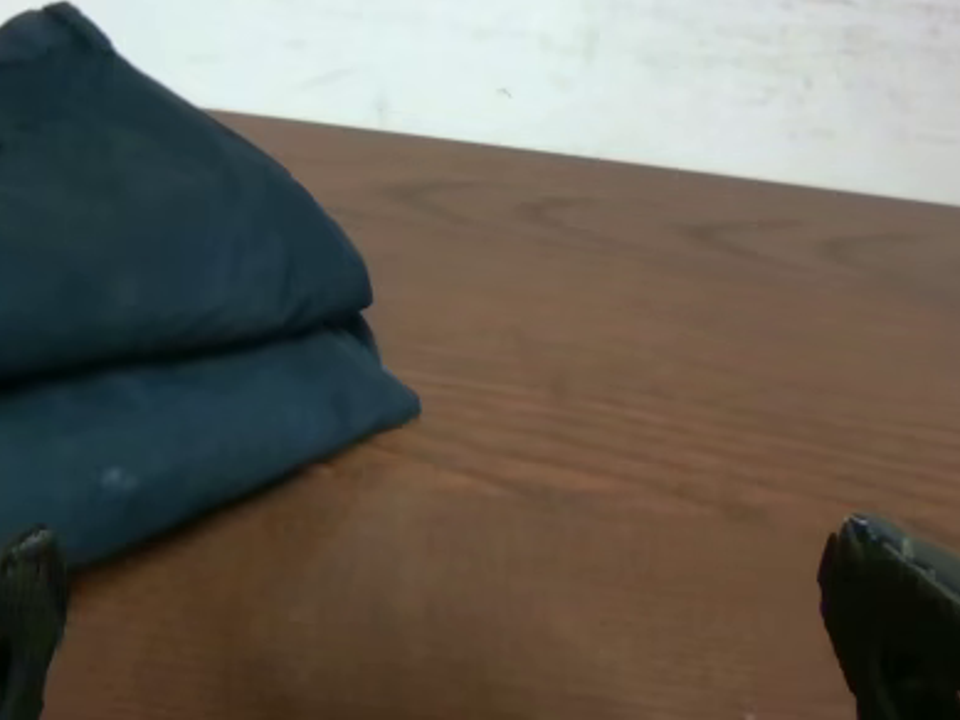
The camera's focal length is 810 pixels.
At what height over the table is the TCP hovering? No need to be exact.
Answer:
The tips are 17 cm up.
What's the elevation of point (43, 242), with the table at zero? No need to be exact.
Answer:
It's 11 cm up.
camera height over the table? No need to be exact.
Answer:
It's 25 cm up.
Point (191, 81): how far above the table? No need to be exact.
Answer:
It's 2 cm up.
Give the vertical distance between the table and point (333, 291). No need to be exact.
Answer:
It's 6 cm up.
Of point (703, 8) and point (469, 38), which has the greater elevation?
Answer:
Point (703, 8) is higher.
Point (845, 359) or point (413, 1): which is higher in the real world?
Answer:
It's point (413, 1).
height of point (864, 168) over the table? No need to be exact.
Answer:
Its height is 2 cm.
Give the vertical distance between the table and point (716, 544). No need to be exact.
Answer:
Its height is 0 cm.
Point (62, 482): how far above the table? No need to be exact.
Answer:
It's 6 cm up.
